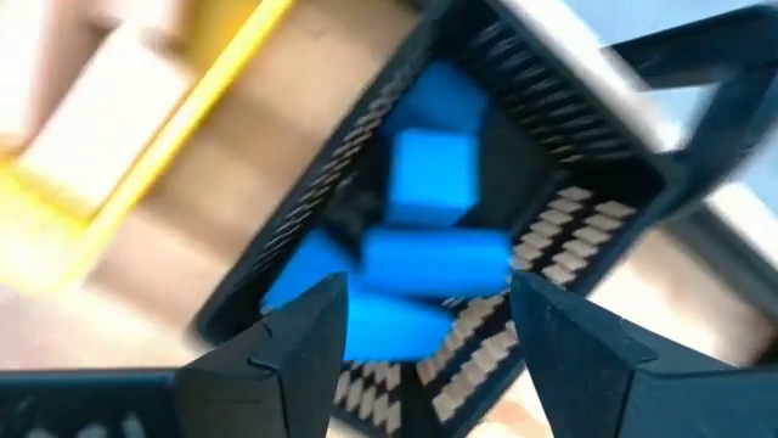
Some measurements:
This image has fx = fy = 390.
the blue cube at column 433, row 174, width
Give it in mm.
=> 33 mm.
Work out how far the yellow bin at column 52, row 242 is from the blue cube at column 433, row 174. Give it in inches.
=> 5 in.
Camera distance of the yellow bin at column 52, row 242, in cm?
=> 12 cm.
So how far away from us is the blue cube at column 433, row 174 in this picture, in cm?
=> 15 cm.
